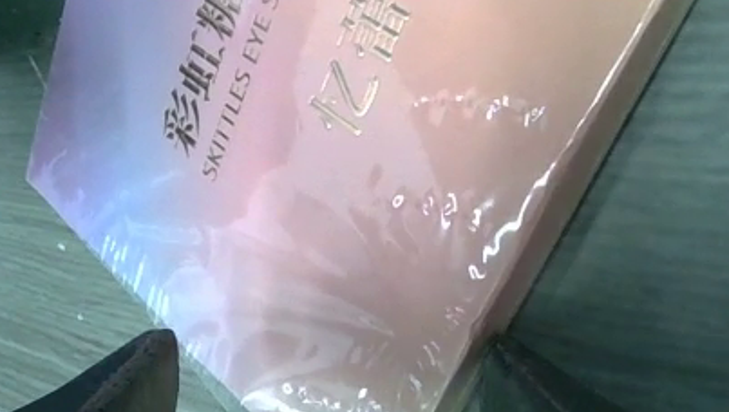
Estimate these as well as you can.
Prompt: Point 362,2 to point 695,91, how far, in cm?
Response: Somewhere around 6.1 centimeters.

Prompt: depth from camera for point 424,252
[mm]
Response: 144 millimeters or so.

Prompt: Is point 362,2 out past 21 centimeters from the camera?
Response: no

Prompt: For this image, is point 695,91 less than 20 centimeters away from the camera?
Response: yes

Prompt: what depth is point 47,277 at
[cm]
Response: About 25.1 centimeters from the camera.

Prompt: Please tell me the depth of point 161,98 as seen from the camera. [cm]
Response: I'd estimate 18.9 centimeters.

